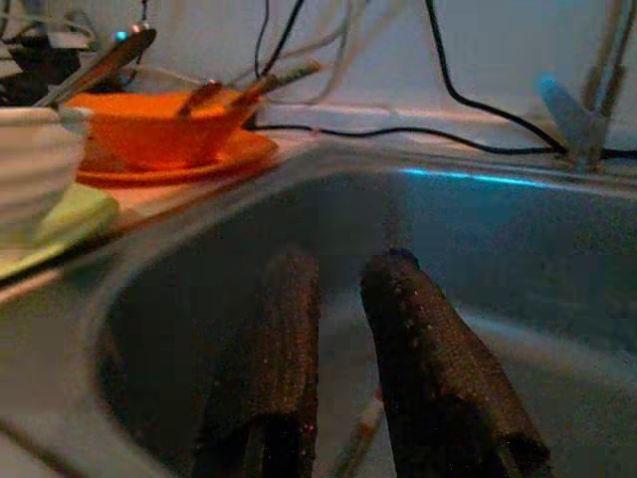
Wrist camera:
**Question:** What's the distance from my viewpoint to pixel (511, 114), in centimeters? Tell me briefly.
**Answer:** In camera coordinates, pixel (511, 114) has a depth of 40.8 cm.

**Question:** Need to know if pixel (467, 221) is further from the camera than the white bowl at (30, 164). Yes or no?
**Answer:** yes

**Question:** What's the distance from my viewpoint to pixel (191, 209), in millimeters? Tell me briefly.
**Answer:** Pixel (191, 209) has a depth from the camera of 291 mm.

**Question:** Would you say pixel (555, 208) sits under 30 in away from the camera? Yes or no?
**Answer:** yes

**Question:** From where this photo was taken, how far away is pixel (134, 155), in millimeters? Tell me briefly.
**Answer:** The estimated depth of pixel (134, 155) from the camera is 345 mm.

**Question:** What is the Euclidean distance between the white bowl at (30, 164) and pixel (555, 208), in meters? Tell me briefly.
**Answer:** Pixel (555, 208) lies at a distance from the white bowl at (30, 164) of about 0.374 m.

